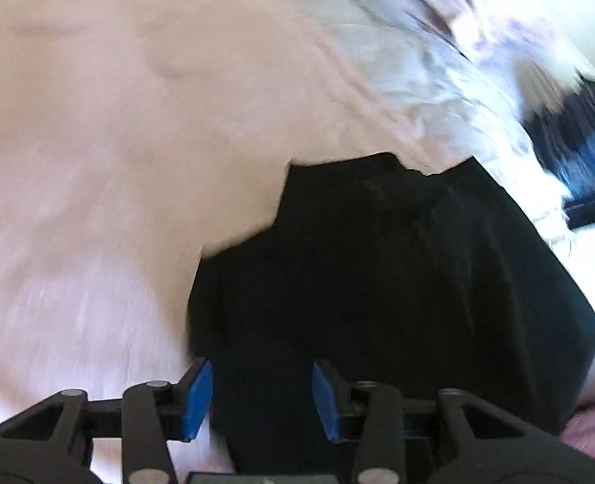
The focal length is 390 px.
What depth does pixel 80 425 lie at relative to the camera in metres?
0.07

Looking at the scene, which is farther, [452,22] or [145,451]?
[452,22]

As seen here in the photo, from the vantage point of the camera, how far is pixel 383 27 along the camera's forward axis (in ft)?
2.49

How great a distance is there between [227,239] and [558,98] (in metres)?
1.03

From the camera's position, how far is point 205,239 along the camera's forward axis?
0.979 feet

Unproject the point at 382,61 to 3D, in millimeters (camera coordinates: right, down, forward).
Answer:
(159, -331, 642)

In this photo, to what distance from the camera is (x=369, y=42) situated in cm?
67.6

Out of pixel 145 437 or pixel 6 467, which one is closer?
pixel 6 467

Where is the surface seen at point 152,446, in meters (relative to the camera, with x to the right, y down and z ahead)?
(-0.028, 0.040, 0.065)

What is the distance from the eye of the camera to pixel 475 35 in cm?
80.7

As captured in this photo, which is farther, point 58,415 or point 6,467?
point 58,415

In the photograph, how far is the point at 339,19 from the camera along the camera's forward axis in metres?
0.70

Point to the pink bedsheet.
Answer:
(36, 200)

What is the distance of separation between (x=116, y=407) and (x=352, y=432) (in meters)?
0.06

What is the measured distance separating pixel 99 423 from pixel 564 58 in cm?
141.3

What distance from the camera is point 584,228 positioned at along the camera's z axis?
594mm

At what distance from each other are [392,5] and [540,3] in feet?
1.46

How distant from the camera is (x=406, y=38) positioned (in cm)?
76.4

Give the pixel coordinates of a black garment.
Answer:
(377, 279)
